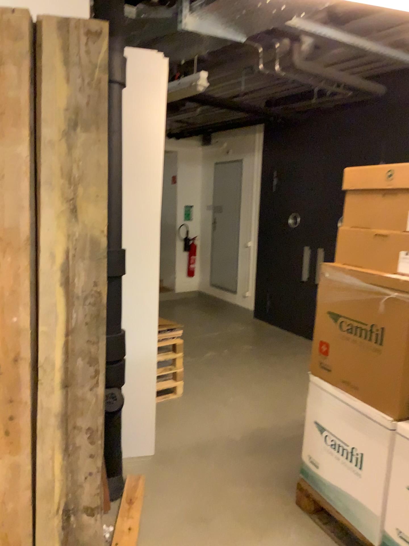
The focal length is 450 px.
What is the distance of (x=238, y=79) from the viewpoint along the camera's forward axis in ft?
14.5

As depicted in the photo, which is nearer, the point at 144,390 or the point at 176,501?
the point at 176,501

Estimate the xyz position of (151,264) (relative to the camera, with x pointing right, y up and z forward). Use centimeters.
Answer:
(-32, 2, 273)

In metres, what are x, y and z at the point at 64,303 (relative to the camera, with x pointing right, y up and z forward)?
(-0.60, -0.15, 1.94)

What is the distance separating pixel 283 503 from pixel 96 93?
7.75 ft

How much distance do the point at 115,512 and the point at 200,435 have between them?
1.22 meters

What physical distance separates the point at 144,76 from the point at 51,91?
82 centimetres

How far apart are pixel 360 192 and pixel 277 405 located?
2.18 meters

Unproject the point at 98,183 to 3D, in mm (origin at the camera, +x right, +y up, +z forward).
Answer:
(-466, 368, 1998)

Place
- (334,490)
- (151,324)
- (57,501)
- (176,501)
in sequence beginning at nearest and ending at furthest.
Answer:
1. (57,501)
2. (334,490)
3. (176,501)
4. (151,324)

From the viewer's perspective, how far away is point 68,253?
1940 mm

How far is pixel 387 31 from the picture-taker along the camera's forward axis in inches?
126

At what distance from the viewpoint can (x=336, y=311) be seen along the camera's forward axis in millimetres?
2332

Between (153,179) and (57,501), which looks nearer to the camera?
(57,501)

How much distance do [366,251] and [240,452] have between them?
1682mm

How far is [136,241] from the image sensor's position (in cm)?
260

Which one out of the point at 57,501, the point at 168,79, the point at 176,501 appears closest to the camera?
the point at 57,501

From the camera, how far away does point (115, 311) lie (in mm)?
2570

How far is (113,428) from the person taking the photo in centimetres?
256

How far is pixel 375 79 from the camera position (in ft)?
14.4

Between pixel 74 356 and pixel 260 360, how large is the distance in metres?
3.17

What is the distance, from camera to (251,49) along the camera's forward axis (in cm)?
417

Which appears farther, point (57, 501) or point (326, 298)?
point (326, 298)
